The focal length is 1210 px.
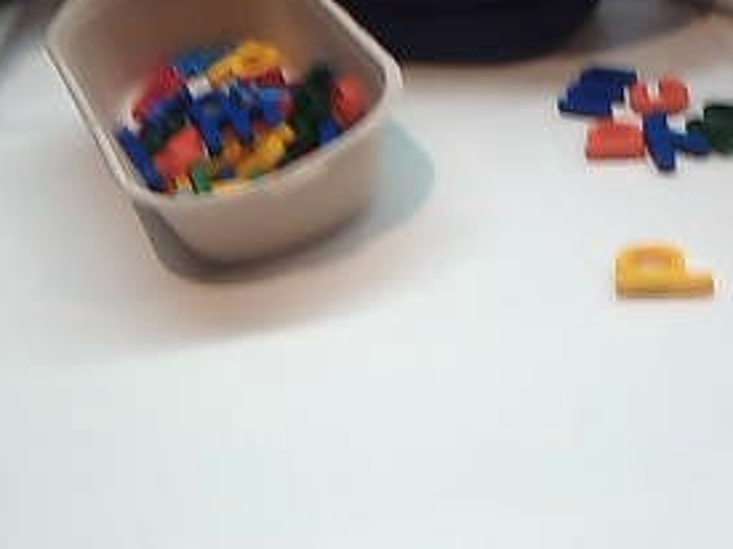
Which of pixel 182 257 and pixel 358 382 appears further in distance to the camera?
pixel 182 257

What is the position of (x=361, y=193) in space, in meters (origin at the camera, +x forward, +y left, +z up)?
(0.459, 0.002, 0.031)

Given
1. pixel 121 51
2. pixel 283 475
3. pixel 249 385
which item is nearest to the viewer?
pixel 283 475

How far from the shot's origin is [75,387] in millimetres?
424

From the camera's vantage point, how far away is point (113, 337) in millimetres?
444

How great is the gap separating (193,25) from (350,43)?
12.1 cm

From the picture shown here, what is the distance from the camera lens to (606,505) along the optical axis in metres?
0.35

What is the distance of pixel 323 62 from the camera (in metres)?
0.51

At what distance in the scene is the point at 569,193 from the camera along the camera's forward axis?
0.47m

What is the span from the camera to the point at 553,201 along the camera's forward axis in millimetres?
468

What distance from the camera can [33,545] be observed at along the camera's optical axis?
1.218 feet

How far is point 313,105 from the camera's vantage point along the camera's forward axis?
49.4cm

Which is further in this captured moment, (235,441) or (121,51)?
(121,51)

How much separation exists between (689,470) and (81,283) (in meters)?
0.24

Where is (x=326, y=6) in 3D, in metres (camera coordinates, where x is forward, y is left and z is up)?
(0.495, 0.016, 0.110)

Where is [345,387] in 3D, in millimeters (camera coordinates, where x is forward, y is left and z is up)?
(404, 7, -38)

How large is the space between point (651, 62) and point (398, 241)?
0.519 feet

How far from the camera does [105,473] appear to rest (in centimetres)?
39.0

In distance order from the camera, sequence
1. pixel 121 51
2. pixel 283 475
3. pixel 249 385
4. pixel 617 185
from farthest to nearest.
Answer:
pixel 121 51 > pixel 617 185 > pixel 249 385 > pixel 283 475

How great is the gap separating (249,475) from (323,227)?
11.5 centimetres

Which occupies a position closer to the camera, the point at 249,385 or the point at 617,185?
the point at 249,385

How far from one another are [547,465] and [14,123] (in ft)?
1.11

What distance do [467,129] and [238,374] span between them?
0.535 ft
